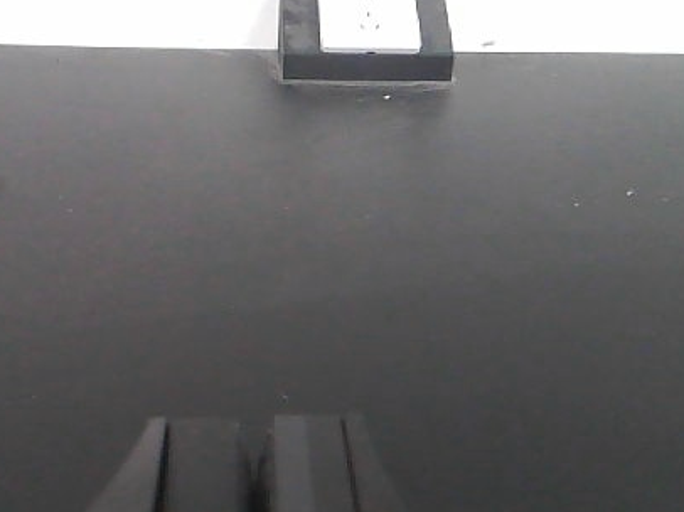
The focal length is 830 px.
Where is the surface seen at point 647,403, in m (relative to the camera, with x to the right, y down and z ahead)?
(0.130, 0.063, 0.373)

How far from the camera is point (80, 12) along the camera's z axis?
2.517 ft

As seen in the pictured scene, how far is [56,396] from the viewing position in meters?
0.342

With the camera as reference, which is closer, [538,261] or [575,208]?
[538,261]

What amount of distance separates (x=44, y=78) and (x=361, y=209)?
340 mm

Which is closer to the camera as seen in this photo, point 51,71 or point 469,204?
point 469,204

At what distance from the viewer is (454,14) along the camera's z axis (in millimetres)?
817

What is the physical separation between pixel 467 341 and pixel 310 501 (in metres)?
0.315

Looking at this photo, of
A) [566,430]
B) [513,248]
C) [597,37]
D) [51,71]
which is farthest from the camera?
[597,37]

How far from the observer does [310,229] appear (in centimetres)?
49.2

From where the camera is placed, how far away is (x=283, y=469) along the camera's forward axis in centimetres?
10.1

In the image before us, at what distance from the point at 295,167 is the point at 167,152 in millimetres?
91

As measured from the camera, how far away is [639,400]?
374 millimetres

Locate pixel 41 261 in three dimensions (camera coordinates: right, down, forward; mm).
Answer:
(-162, 3, 436)

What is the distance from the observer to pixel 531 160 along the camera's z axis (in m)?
0.607

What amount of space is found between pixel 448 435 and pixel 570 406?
0.059m

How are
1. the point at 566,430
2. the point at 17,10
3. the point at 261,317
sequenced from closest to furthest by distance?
the point at 566,430 < the point at 261,317 < the point at 17,10

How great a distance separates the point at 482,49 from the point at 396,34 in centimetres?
13.2

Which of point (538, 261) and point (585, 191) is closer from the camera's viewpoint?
point (538, 261)

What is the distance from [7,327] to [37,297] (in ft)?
0.092

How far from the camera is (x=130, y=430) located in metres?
0.328

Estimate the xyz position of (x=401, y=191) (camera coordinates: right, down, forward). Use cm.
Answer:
(3.9, -4.2, 54.9)

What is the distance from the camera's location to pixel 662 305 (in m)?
0.446
